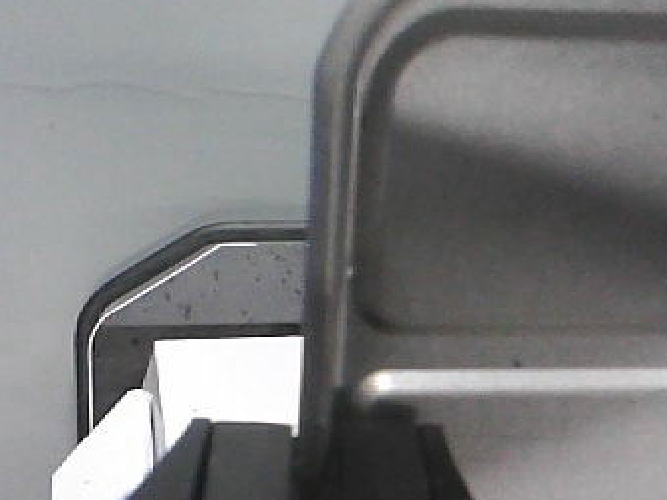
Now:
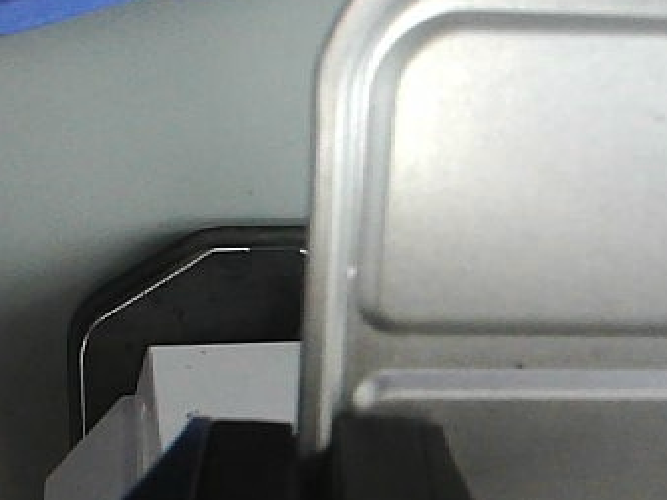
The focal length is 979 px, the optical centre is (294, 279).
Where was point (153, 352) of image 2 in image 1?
[159, 348]
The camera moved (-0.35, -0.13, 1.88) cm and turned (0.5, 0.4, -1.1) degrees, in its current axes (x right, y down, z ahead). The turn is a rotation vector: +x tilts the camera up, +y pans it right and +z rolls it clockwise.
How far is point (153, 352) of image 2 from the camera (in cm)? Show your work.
In image 1: (159, 348)
Lens distortion: small
Corrected for the turn = (159, 348) rotated by (-0.5, -0.4, 1.1) degrees = (151, 354)
Disparity in x = 151 - 153 = -2 px, too small to triangulate
Estimated depth ≈ 98.8 cm
